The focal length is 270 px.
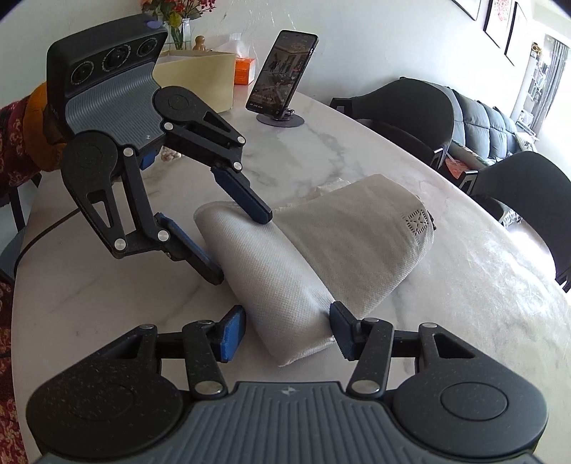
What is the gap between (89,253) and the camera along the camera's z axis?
196mm

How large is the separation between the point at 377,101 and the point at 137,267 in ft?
3.939

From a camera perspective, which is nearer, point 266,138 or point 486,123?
point 266,138

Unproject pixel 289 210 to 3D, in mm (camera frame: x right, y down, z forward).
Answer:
(2, -32, 230)

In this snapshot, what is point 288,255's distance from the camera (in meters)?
0.179

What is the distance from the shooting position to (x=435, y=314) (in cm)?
19.7

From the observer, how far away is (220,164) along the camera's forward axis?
19.8 cm

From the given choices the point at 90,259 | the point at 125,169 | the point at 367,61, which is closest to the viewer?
the point at 125,169

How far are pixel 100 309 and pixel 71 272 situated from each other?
58 millimetres

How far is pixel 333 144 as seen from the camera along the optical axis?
39.8 cm

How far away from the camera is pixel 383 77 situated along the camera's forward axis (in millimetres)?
1096

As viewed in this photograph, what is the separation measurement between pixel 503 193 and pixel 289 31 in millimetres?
930

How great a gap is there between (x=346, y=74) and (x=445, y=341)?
1231mm

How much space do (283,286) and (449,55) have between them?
1.925m

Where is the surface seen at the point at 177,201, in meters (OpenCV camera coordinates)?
(-0.114, -0.047, 0.257)

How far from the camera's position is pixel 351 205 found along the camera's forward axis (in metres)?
0.226

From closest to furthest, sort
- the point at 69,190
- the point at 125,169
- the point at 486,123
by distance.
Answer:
the point at 69,190, the point at 125,169, the point at 486,123

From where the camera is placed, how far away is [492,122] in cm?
164.5

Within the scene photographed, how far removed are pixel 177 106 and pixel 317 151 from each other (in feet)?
0.772

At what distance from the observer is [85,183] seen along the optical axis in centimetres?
12.7

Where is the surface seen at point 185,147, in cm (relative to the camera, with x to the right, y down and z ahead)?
(-7.9, -7.7, 18.6)

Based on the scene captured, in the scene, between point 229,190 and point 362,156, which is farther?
point 362,156
